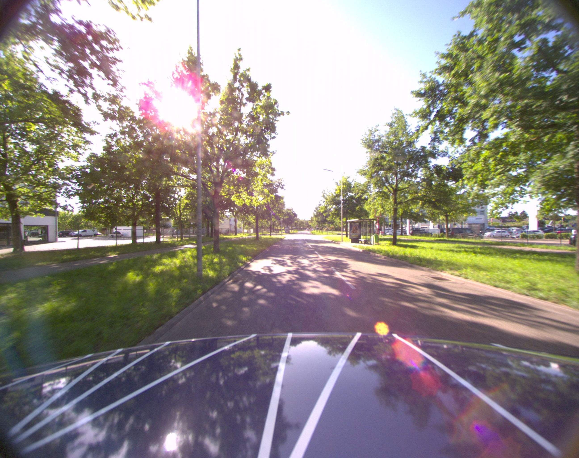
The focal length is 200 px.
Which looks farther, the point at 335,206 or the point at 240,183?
the point at 335,206

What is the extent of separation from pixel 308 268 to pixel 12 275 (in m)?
10.5

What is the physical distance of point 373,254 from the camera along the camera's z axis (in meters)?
12.8

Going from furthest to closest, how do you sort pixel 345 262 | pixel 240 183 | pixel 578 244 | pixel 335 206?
pixel 335 206 > pixel 240 183 > pixel 345 262 > pixel 578 244

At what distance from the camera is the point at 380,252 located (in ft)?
41.1

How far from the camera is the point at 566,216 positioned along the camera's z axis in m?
40.4

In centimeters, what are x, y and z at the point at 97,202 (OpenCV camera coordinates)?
(-1743, -256, 1833)

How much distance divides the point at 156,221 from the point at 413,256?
2339 cm

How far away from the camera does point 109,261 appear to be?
1001 cm

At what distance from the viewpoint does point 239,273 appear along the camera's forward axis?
25.9 feet

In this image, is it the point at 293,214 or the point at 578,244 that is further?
the point at 293,214

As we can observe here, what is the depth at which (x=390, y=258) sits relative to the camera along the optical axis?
35.4 feet

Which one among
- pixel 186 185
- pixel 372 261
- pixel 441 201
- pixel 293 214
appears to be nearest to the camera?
pixel 372 261

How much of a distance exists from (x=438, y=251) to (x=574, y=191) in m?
6.72

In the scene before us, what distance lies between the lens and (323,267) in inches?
345

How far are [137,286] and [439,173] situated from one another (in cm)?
1829

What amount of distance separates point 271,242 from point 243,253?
35.0 ft

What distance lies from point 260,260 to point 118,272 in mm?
5909

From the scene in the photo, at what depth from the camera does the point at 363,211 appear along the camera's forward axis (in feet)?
94.0

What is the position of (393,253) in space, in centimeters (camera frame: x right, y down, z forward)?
(610, 129, 1200)

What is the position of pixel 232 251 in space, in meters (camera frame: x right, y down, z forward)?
(-4.08, 1.42, 14.17)

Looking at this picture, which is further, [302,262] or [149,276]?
[302,262]

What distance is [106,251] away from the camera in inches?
552
